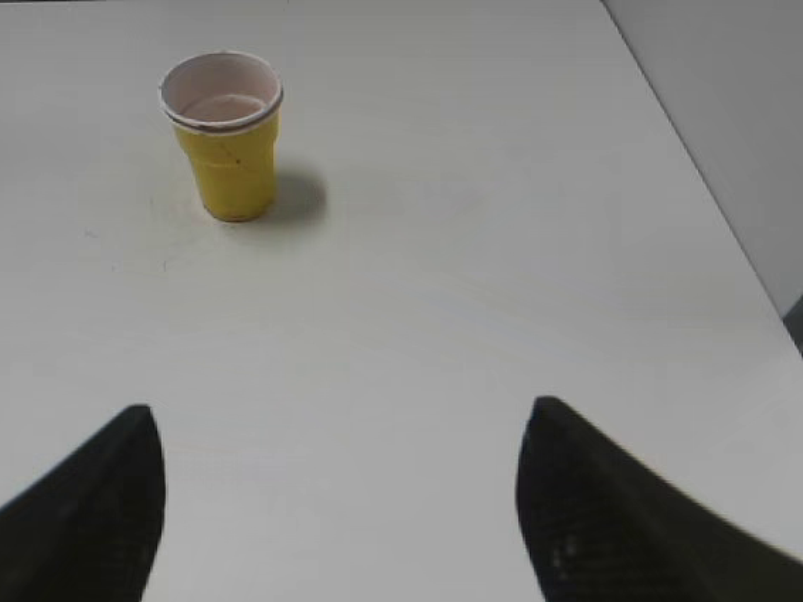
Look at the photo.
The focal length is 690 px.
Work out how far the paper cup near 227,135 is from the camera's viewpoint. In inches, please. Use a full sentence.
Seen from the camera, the paper cup near 227,135 lies at a depth of 15.0 inches.
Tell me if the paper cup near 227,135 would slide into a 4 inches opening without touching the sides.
yes
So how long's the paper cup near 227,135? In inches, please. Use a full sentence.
Along its longest axis, the paper cup near 227,135 measures 3.9 inches.
